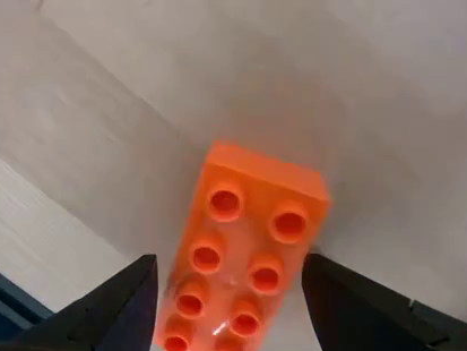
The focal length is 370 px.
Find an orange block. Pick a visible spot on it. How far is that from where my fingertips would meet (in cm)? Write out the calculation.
Where the fingertips would meet: at (230, 267), depth: about 10.9 cm
Orange block: at (244, 272), depth: about 10.3 cm
Forward = object depth - fingertip depth = 10.3 - 10.9 = -0.6 cm
Right of the fingertips: about 0.3 cm
Down from the fingertips: about 0.0 cm
Straight-line distance = sqrt(forward^2 + right^2 + down^2) = sqrt((-0.6)^2 + 0.3^2 + 0.0^2) = 0.7 cm
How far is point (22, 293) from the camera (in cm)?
15.9
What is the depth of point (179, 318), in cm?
11.5
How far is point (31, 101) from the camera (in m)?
0.118
